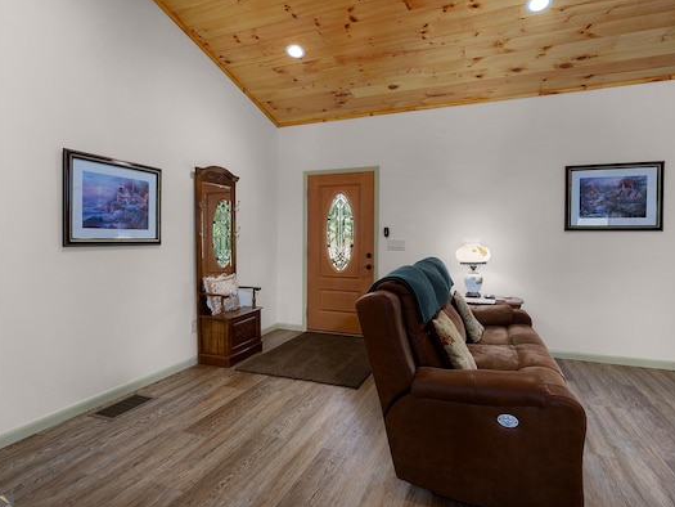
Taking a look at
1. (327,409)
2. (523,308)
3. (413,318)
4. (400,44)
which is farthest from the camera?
(523,308)

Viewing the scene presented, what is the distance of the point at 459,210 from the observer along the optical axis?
429 centimetres

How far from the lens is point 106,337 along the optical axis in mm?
2942

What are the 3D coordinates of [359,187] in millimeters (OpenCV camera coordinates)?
(278, -831, 4759)

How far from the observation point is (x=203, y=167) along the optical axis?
3805mm

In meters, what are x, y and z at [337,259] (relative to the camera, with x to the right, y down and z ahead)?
(0.00, 0.07, 4.92)

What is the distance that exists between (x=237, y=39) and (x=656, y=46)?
3.72 meters

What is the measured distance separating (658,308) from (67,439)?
497cm

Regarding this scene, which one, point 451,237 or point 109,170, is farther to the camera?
point 451,237

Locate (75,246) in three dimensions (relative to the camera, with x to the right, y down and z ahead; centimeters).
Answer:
(-184, -5, 270)

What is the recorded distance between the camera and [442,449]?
68.6 inches

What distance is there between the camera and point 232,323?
12.2ft

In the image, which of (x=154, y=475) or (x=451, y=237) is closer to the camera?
(x=154, y=475)

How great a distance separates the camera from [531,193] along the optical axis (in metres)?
3.99

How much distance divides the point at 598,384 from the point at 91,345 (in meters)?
4.09

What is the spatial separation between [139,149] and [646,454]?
408cm

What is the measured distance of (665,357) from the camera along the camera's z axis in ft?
11.9

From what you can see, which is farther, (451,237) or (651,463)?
(451,237)

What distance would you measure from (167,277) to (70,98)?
5.13 ft

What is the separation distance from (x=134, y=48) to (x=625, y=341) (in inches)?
205

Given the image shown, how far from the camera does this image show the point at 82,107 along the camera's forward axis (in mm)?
2734

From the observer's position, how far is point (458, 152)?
4268 millimetres

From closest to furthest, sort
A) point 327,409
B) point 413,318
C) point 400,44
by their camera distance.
point 413,318 < point 327,409 < point 400,44
